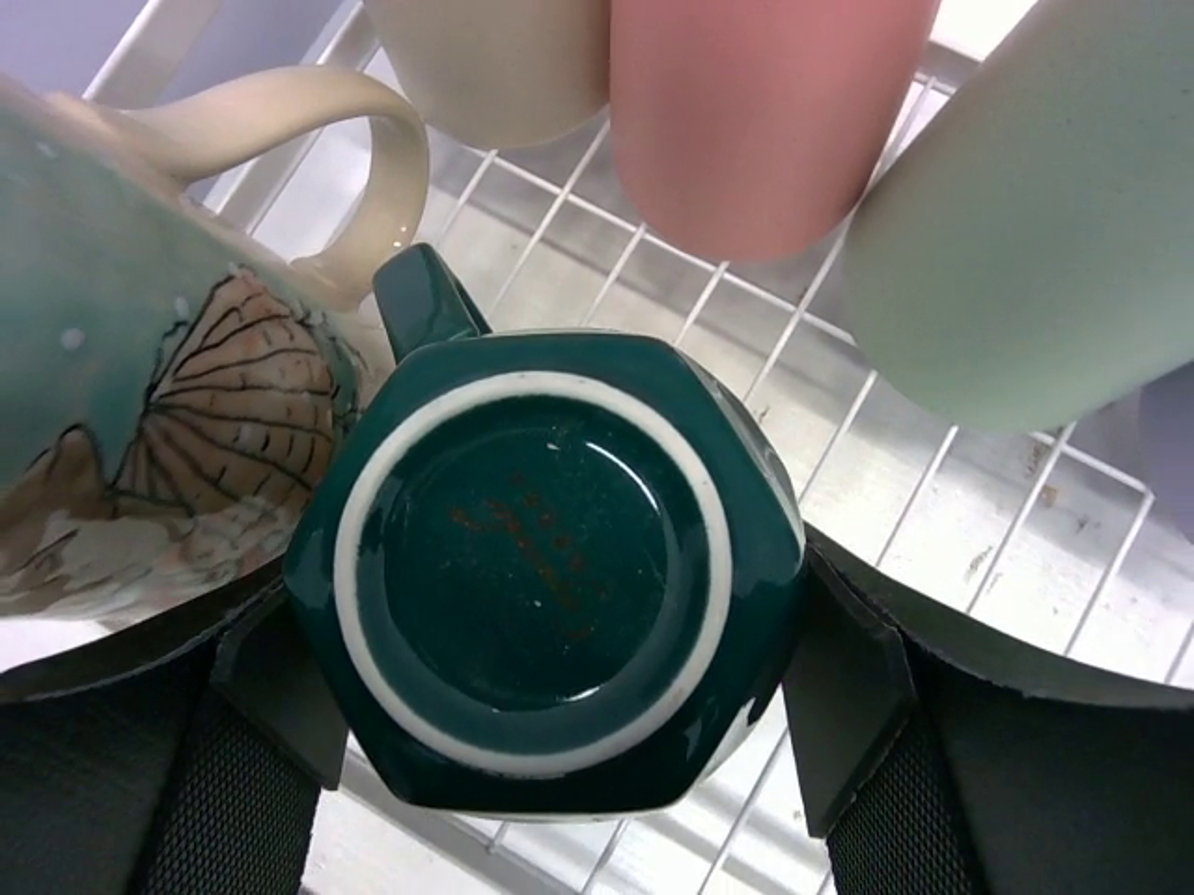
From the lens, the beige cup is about 18.3cm away.
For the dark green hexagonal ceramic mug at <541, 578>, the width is 6.7cm.
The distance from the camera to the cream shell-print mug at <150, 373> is 9.7cm.
